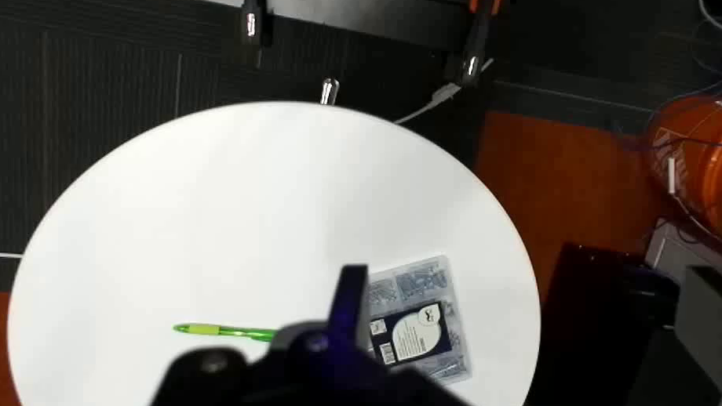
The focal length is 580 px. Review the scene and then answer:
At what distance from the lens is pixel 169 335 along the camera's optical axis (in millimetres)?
660

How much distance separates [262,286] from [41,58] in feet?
2.737

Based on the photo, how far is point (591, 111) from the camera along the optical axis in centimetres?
122.0

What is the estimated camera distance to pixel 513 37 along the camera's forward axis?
583 mm

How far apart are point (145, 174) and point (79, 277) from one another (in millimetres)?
132

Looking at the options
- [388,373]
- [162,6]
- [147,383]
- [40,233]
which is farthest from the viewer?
[162,6]

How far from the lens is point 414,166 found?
608 millimetres

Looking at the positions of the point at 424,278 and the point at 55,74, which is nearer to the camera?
the point at 424,278

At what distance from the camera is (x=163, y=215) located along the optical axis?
2.011ft

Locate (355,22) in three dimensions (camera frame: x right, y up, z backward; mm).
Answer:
(-5, 174, -564)

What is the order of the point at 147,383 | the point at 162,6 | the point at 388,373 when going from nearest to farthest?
the point at 388,373 < the point at 147,383 < the point at 162,6

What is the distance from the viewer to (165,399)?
0.099 metres

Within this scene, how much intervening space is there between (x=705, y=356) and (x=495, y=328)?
545mm

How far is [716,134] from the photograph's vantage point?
3.247 ft

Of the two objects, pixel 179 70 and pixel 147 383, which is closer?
pixel 147 383

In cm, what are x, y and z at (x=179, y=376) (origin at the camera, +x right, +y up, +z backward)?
(-3.2, -3.1, -10.5)

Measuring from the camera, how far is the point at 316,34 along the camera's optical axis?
1.206m

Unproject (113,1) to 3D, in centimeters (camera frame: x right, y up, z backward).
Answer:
(-47.1, 38.7, -116.9)

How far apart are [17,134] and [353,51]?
0.698m

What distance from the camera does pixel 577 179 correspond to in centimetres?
126.8

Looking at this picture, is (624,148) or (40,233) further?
(624,148)

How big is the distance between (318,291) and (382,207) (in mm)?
124

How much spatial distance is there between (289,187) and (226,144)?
0.076 meters
